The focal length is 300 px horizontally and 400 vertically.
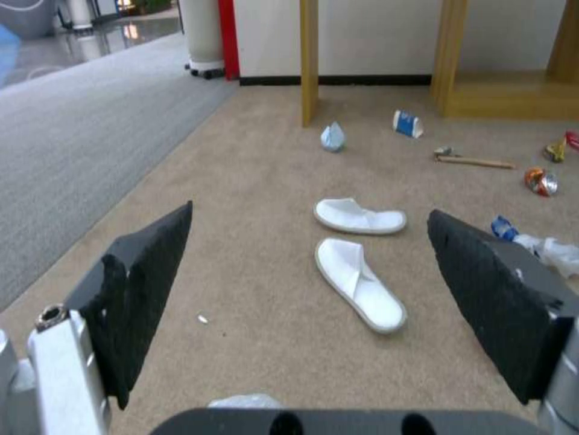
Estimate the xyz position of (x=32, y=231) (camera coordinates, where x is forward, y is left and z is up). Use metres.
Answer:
(0.919, 0.826, -0.032)

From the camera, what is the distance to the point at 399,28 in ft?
5.516

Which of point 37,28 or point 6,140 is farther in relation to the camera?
point 37,28

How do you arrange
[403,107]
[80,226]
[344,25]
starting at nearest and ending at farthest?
[80,226], [403,107], [344,25]

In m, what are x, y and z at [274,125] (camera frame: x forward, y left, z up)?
(1.429, 0.079, 0.342)

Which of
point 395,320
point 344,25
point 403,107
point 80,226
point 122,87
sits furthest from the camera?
point 122,87

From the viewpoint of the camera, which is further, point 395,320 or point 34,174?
point 34,174

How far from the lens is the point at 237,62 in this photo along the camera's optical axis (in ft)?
6.759

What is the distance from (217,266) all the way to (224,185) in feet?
1.133

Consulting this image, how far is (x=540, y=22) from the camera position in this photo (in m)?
1.520

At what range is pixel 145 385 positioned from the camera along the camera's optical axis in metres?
0.535

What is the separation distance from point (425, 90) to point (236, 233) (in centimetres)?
137.4

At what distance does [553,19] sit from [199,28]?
2.096 m

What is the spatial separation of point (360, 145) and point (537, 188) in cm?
58.3

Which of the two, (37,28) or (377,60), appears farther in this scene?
(37,28)

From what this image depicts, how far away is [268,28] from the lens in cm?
181.8

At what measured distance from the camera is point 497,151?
1084 millimetres

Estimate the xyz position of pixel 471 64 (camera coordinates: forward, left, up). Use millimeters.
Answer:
(1657, -1036, 660)

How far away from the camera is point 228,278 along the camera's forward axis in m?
0.714

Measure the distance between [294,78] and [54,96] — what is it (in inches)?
71.63

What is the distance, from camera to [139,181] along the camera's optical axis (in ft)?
3.631

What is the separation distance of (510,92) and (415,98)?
0.416 metres

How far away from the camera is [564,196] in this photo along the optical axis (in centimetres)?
86.1
